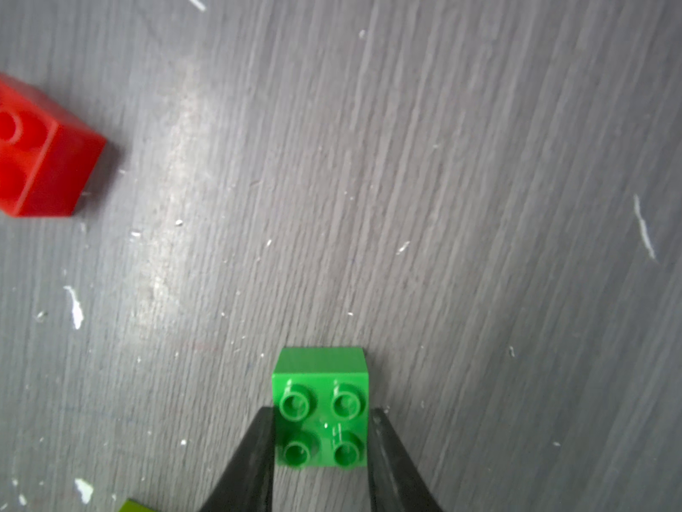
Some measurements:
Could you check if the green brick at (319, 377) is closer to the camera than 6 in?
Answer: Yes
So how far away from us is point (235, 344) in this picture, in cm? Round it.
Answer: 11 cm or so.
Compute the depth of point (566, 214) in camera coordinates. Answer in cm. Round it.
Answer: Roughly 10 cm.
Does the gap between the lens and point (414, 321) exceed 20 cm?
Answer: No
